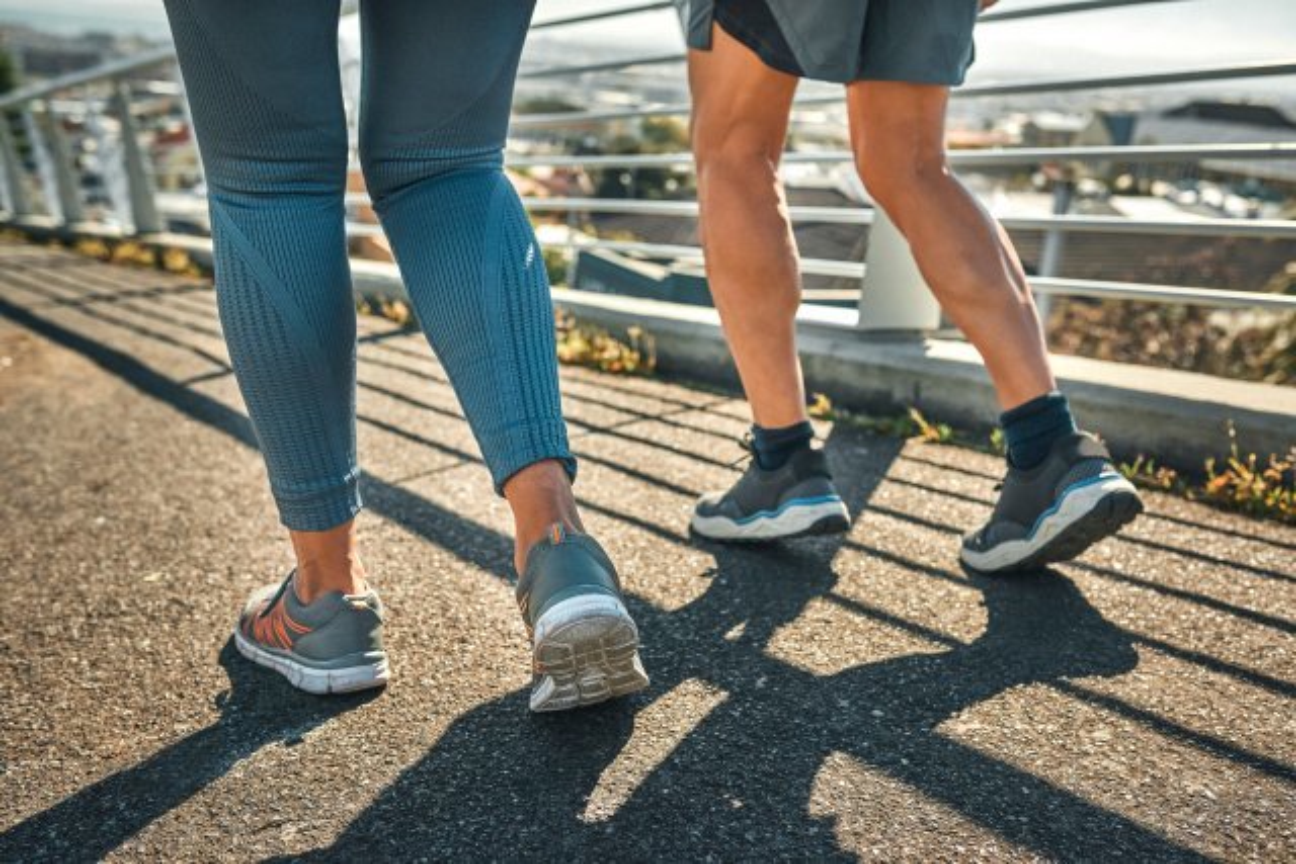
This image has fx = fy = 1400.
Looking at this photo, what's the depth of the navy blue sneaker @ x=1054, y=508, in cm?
154.5 centimeters
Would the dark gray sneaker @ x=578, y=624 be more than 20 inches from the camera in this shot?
Yes
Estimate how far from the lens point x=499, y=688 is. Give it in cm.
136.8 centimeters
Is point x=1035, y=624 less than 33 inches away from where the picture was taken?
No
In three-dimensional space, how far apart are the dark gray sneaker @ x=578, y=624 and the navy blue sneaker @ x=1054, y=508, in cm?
60.4 centimeters
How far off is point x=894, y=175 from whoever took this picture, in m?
1.576 meters
